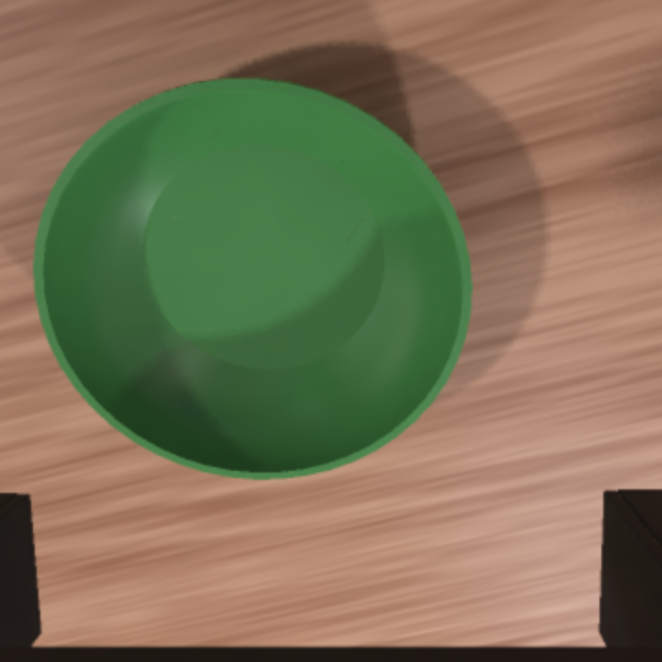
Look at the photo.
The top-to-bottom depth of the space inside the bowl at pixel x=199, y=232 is 3.0 centimetres.
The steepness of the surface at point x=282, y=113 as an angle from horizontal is 44 degrees.
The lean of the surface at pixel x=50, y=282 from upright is 13 degrees.
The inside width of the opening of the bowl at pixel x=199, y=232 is 12.1 centimetres.
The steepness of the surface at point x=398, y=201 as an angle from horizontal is 41 degrees.
